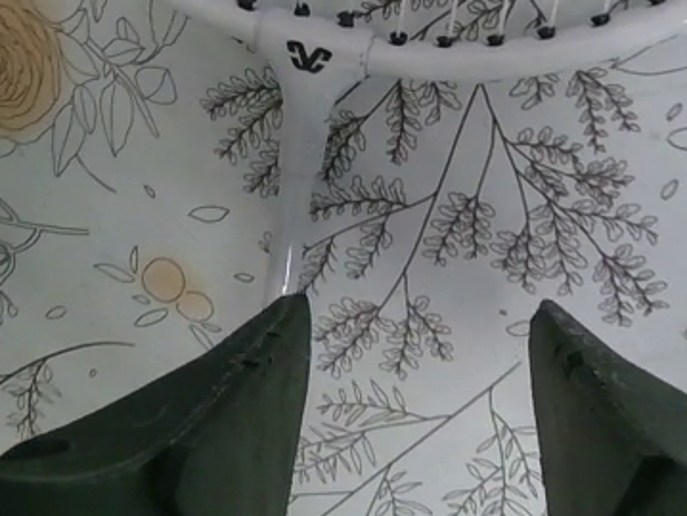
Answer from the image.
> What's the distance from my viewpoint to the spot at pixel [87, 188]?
18.3 centimeters.
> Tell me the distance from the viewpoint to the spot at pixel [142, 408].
9.4 centimeters.
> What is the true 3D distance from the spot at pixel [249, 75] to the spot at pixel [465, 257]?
6.0 centimeters.
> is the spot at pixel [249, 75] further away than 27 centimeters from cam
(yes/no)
No.
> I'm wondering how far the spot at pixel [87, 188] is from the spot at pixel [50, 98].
2.2 centimeters.
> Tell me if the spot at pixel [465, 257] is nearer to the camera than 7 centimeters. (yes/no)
No.
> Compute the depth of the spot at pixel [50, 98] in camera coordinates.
17.4 centimeters.
